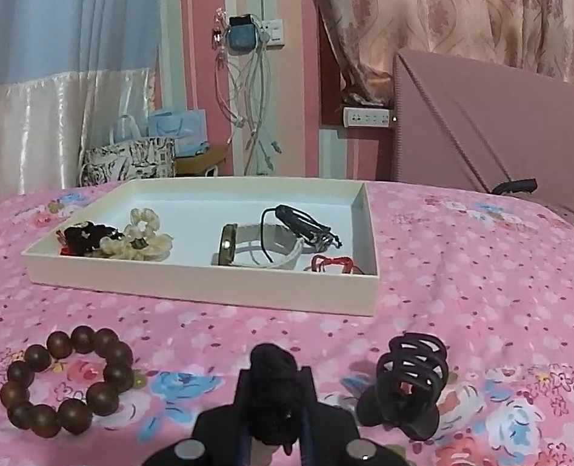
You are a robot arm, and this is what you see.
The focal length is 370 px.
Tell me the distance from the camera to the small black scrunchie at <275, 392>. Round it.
About 10 centimeters
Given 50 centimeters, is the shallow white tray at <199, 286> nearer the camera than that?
Yes
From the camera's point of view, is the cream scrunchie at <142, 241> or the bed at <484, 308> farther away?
The cream scrunchie
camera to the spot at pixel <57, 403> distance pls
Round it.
About 18 centimeters
